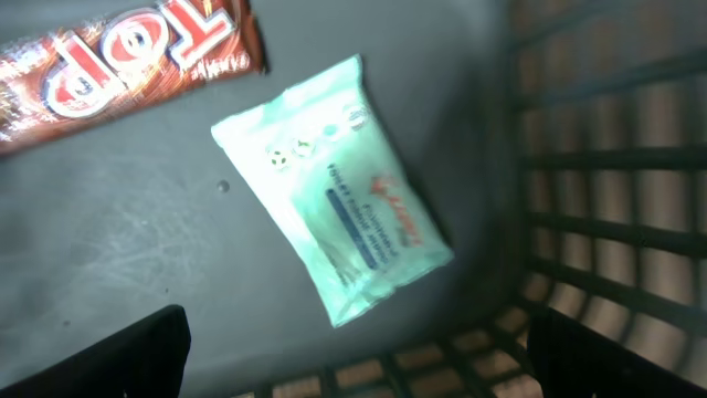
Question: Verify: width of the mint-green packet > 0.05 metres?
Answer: Yep.

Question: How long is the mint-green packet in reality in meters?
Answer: ~0.12 metres.

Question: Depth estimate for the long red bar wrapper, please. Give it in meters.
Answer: ~0.17 metres.

